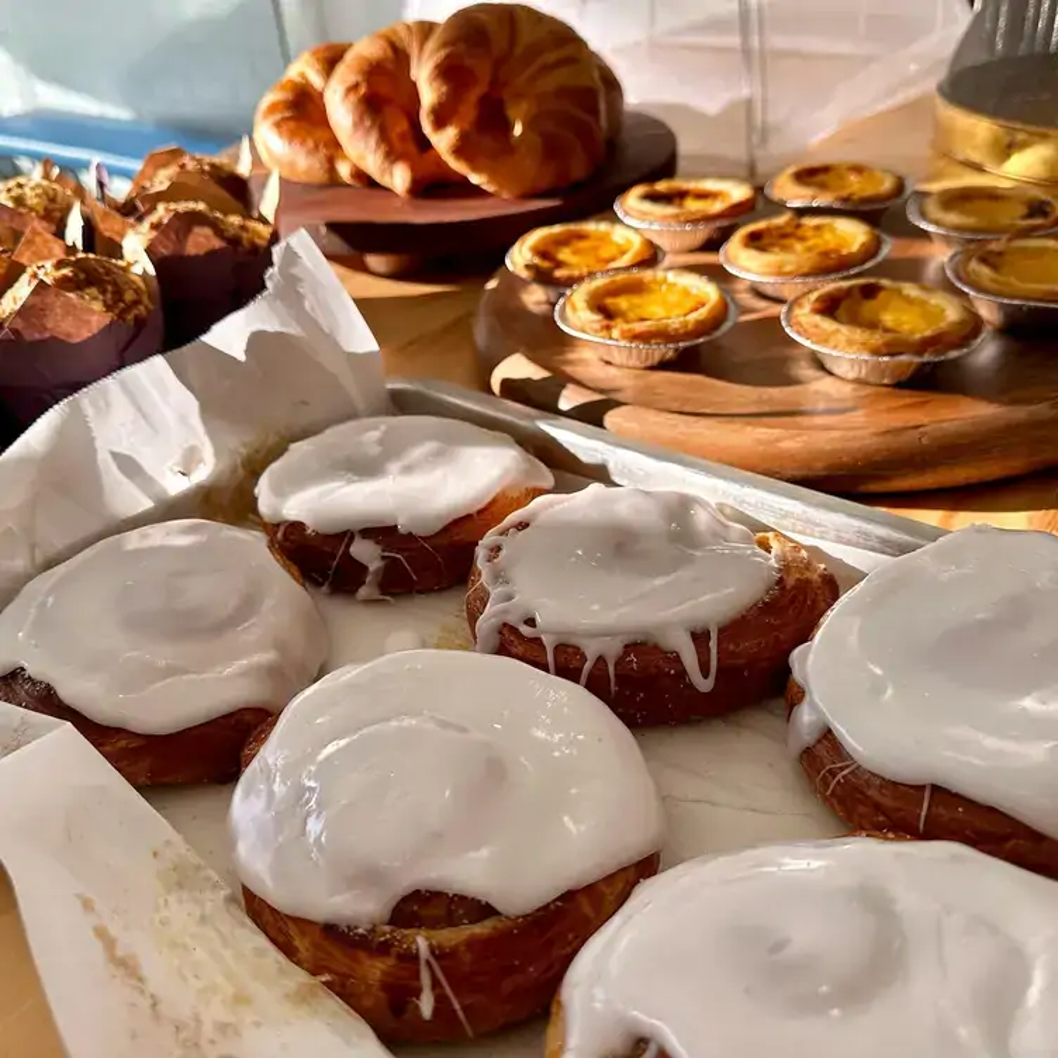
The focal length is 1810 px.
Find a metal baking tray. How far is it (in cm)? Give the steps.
Pixel: (670, 469)
Opposite edges: (387, 384), (940, 536)
Size in the image = sqrt((940 - 387)^2 + (536 - 384)^2) = 574 px
True size: about 25.7 cm
Depth = focal length * true size / size in the image = 1810 * 25.7 / 574 = 81.0 cm
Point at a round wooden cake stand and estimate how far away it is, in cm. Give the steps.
Pixel: (464, 207)
Opposite edges: (282, 232), (673, 168)
Size in the image = sqrt((673 - 282)^2 + (232 - 168)^2) = 396 px
True size: about 23.8 cm
Depth = focal length * true size / size in the image = 1810 * 23.8 / 396 = 108.8 cm
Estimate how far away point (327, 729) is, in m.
0.660
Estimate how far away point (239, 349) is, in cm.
85.2
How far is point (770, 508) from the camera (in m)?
0.784
